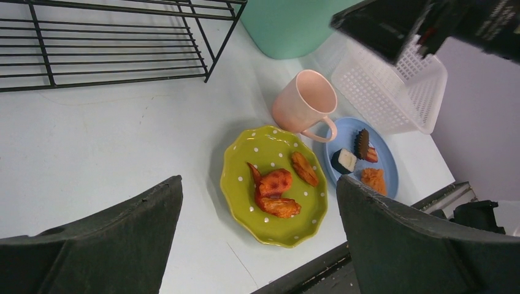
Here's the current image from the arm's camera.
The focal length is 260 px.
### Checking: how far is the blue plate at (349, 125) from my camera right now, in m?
0.570 meters

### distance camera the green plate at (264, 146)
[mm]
447 millimeters

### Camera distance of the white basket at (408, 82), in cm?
78.4 centimeters

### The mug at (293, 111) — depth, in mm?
449 millimeters

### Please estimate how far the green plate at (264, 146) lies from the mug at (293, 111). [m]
0.077 meters

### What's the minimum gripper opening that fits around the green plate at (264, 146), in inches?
7.5 inches

